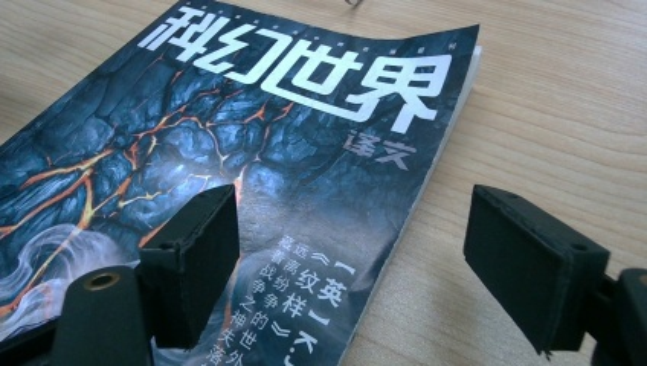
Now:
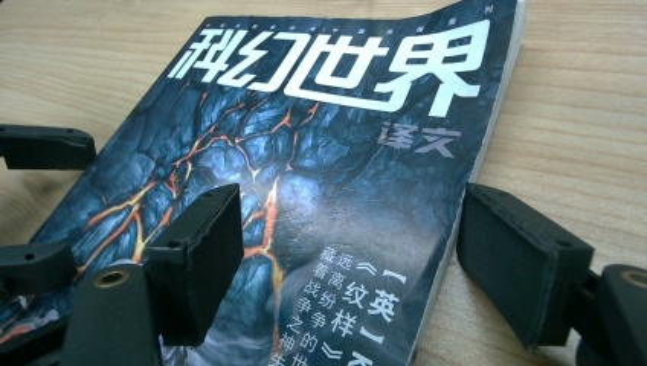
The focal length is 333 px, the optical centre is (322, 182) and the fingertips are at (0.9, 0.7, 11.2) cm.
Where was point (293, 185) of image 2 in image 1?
[259, 175]
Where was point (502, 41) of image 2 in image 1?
[459, 76]
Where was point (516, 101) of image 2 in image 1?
[462, 134]
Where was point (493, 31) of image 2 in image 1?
[453, 65]
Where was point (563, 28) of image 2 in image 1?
[505, 81]
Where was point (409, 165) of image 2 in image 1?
[369, 171]
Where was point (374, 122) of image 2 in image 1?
[342, 129]
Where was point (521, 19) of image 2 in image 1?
[476, 62]
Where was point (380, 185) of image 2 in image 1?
[341, 186]
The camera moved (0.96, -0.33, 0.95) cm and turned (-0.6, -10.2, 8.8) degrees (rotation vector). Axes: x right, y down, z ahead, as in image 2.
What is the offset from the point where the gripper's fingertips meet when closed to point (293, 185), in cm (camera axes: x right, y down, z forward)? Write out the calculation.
Match in image 1: (259, 175)
Lens distortion: small
Corrected for the turn = (259, 175) rotated by (0.6, 10.2, -8.8) degrees = (318, 177)
Disparity in x = 318 − 293 = 25 px
Pixels from centre = 318 − 322 = -4 px
Depth = (focal length × move right − pixels from centre × move ahead) / disparity = (333 × 0.96 − (-4) × 0.95) / 25 = (319.68 − (-3.8)) / 25 = 323.48 / 25 = 12.9 cm
Right of the camera = (x − centre x) × depth / focal length = (293 − 322) × 12.9 / 333 = -1.1 cm
Down from the camera = (y − centre y) × depth / focal length = (185 − 182) × 12.9 / 333 = 0.1 cm
Offset = (right, down, depth) − fingertips = (-1.1, 0.1, 12.9) − (0.9, 0.7, 11.2) = (-2.0, -0.6, 1.7) cm
Would the fingertips close on that exact spot? no
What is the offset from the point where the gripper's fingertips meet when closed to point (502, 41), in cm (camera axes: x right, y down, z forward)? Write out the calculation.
Match in image 1: (459, 76)
Lens distortion: small
Corrected for the turn = (459, 76) rotated by (0.6, 10.2, -8.8) degrees = (514, 36)
Disparity in x = 514 − 502 = 12 px
Pixels from centre = 514 − 322 = 192 px
Depth = (focal length × move right − pixels from centre × move ahead) / disparity = (333 × 0.96 − 192 × 0.95) / 12 = (319.68 − 182.4) / 12 = 137.28 / 12 = 11.4 cm
Right of the camera = (x − centre x) × depth / focal length = (502 − 322) × 11.4 / 333 = 6.2 cm
Down from the camera = (y − centre y) × depth / focal length = (41 − 182) × 11.4 / 333 = -4.8 cm
Offset = (right, down, depth) − fingertips = (6.2, -4.8, 11.4) − (0.9, 0.7, 11.2) = (5.3, -5.5, 0.2) cm
Would the fingertips close on that exact spot? no
